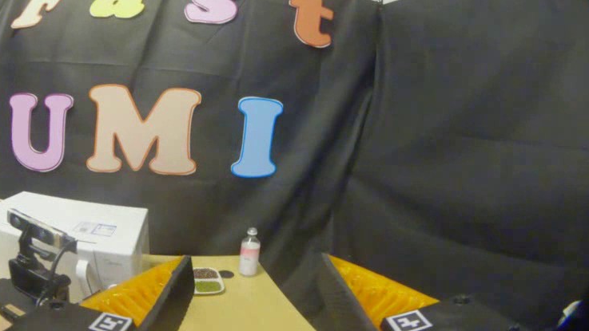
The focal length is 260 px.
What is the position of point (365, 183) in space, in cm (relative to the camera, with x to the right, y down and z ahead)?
(28.5, 8.4, 99.3)

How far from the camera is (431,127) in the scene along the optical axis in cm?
77.2

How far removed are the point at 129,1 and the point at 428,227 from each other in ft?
4.511

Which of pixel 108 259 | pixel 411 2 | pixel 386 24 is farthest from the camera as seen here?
pixel 386 24

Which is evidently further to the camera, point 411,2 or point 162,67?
point 411,2

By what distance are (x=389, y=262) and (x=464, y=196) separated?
373mm

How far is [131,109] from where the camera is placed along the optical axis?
2.268ft

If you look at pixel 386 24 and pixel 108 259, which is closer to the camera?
pixel 108 259

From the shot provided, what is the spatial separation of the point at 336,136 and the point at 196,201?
60.5 centimetres

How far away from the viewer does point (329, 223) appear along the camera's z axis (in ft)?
3.645

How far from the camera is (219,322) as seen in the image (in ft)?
1.718

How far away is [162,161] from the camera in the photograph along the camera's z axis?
764mm

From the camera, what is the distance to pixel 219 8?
0.765 m

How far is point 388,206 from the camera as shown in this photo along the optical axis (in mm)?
886

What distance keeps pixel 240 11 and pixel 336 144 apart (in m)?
0.719

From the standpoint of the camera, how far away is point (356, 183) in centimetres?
102.9

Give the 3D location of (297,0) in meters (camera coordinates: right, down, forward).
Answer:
(0.042, -0.791, 0.878)

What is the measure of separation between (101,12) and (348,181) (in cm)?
125.8

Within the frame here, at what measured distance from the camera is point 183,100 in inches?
30.07

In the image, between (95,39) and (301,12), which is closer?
(95,39)

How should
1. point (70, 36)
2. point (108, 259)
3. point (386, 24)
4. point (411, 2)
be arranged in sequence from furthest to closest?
point (386, 24)
point (411, 2)
point (70, 36)
point (108, 259)

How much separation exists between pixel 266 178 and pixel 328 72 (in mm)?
538

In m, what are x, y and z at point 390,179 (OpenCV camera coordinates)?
(0.351, 0.059, 0.889)
